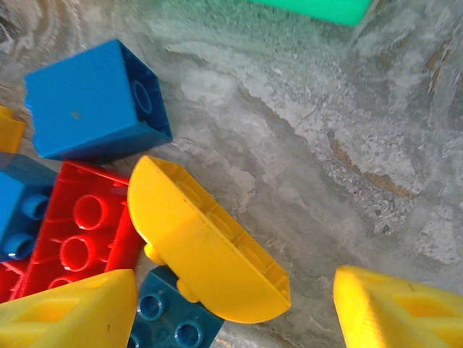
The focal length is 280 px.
For alignment with the blue plastic lego brick at (95, 104), how should the TCP move across and up or down in its own frame in cm? A rough figure will do.
Answer:
left: 5 centimeters / up: 5 centimeters
Is the long red plastic brick at (89, 238) positioned to the left or right of the gripper in this frame?
Answer:
left
Where does the small blue plastic brick at (26, 181) sit laterally compared with the fingertips in cm? A rough figure will do.
Answer:
left: 8 centimeters
How much reach is still needed along the approach axis to get level with the blue plastic lego brick at (95, 104) in cm? A rough figure will do.
Answer:
about 3 centimeters
